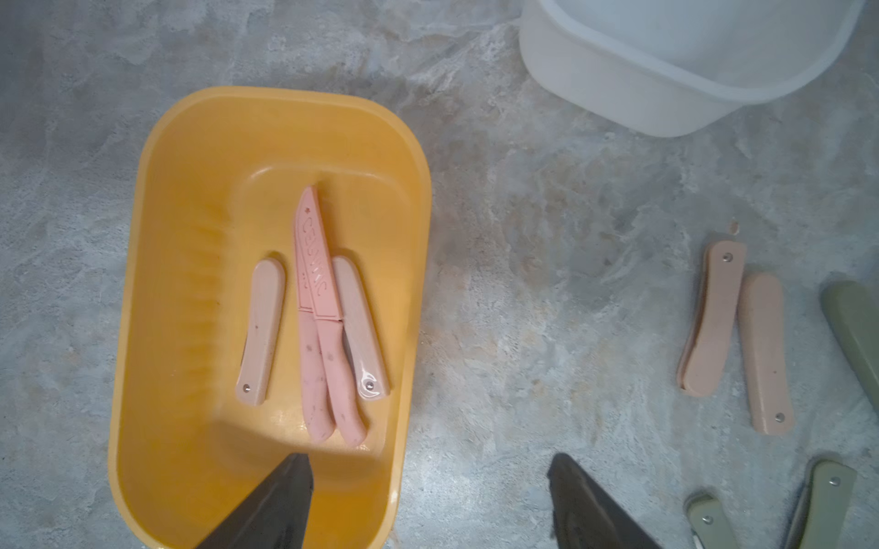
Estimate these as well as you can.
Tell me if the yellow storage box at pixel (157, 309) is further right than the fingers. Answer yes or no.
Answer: no
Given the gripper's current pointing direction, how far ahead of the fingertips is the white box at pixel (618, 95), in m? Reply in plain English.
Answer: The approach-axis offset between the TCP and the white box at pixel (618, 95) is 0.154 metres.
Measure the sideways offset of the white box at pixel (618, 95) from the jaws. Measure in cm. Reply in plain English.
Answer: With respect to the gripper tips, the lateral displacement of the white box at pixel (618, 95) is 11.4 centimetres to the right.
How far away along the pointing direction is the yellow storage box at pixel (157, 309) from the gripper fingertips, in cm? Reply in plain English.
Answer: To be level with the yellow storage box at pixel (157, 309), the gripper must still advance 10.2 centimetres.
